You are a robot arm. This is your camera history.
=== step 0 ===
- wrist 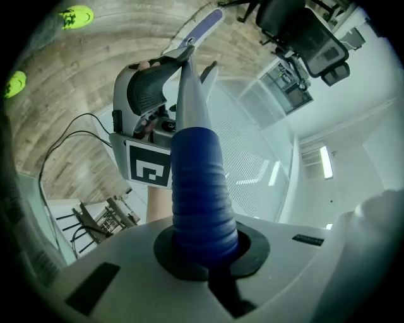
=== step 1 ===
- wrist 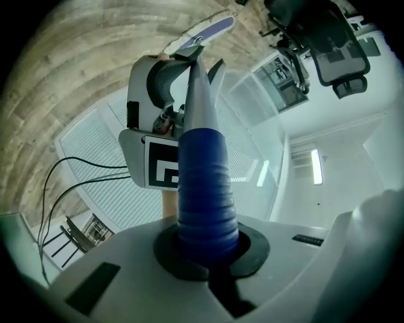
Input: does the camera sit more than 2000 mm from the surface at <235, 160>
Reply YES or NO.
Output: NO.
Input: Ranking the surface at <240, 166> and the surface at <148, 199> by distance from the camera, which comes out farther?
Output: The surface at <240, 166>.
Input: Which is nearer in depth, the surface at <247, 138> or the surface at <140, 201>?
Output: The surface at <140, 201>.
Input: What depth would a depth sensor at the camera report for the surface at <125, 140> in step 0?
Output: 78 mm.
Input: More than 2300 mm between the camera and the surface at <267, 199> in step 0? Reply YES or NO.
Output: NO.
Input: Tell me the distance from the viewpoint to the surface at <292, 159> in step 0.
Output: 1968 mm.
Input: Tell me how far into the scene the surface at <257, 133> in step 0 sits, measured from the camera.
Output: 1433 mm.
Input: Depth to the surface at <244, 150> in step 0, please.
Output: 1150 mm.
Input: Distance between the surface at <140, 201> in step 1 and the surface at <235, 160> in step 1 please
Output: 993 mm.
